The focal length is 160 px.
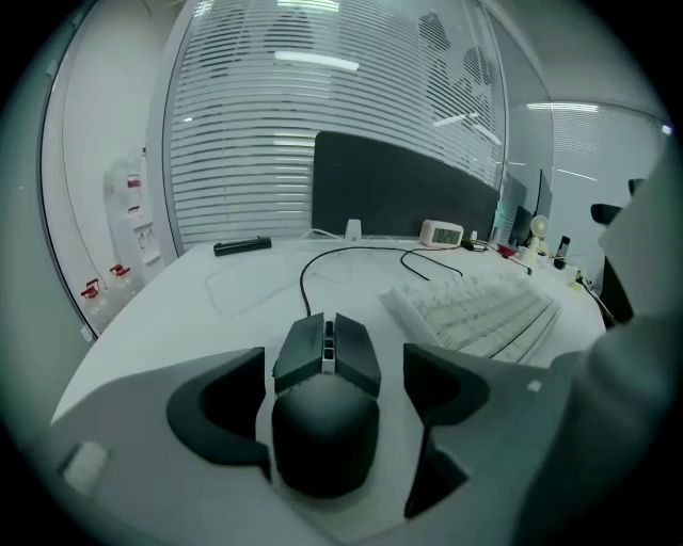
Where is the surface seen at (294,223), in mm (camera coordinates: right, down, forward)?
(-110, -120, 389)

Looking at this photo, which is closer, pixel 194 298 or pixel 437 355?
pixel 437 355

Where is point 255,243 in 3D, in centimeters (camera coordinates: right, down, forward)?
(-17.0, -5.6, 30.9)

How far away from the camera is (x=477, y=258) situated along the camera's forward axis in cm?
39.1

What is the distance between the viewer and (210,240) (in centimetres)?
34.2

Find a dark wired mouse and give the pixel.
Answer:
(326, 400)

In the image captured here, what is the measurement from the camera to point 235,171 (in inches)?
11.61

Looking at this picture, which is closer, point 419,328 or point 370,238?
point 419,328

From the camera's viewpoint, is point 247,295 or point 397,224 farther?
point 397,224

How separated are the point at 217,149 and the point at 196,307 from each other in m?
0.35

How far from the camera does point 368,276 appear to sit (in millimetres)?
249

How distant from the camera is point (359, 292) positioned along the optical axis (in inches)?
8.17

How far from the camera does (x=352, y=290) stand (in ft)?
0.69

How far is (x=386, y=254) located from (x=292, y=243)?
0.21 metres

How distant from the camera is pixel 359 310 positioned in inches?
6.89

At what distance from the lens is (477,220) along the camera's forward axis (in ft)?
1.64

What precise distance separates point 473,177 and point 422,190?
25.4 centimetres

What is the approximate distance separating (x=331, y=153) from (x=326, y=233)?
180mm
